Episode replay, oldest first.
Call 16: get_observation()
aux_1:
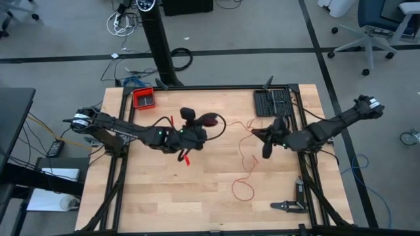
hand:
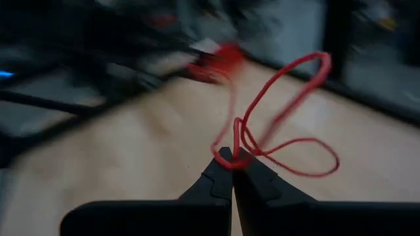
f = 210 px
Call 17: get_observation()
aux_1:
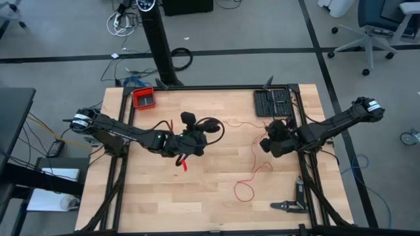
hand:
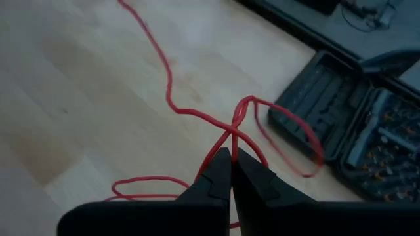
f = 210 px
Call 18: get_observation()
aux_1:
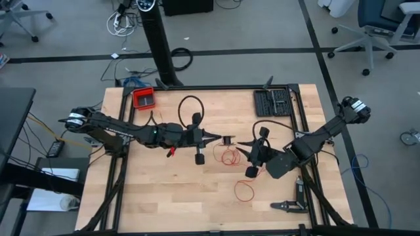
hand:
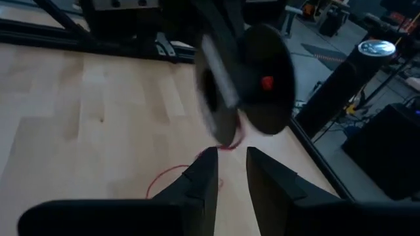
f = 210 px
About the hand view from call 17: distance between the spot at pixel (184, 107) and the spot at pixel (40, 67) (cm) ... 19
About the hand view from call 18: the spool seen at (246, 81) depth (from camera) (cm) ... 13
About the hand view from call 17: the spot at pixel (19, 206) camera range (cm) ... 19
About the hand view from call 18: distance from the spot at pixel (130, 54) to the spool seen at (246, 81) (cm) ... 55
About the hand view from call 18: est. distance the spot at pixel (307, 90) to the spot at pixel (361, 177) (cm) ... 131
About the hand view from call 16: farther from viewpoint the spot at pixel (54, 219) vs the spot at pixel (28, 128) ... spot at pixel (28, 128)
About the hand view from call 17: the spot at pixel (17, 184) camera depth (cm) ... 20
